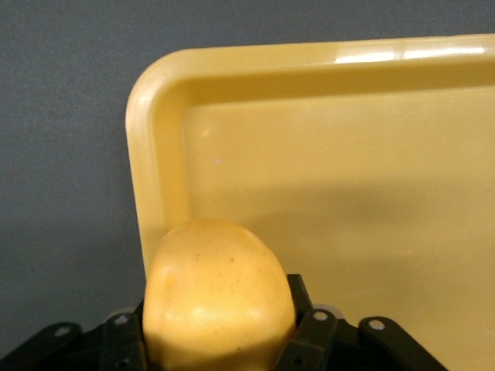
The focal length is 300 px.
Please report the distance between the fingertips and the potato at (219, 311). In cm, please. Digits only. 6.6
